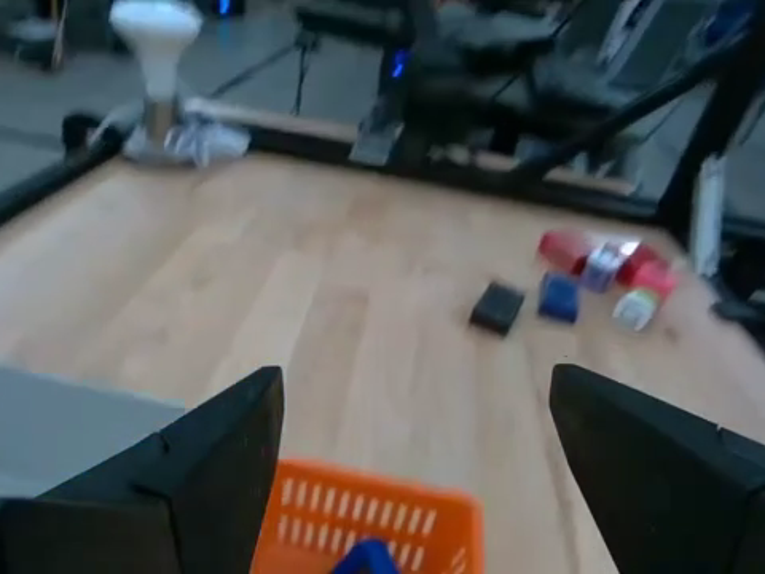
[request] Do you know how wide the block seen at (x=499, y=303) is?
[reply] 34 millimetres
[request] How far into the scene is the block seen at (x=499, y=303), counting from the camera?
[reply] 458 millimetres
